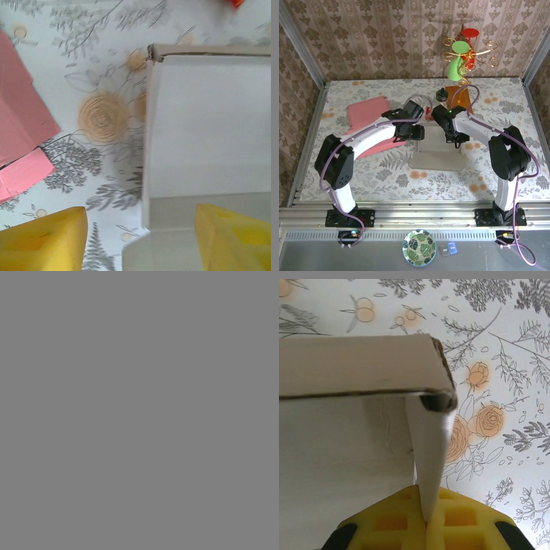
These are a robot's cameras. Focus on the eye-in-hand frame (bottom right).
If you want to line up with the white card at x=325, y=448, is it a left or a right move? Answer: Left, judging by the image.
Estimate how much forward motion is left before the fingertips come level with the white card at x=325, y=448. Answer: About 4.6 cm.
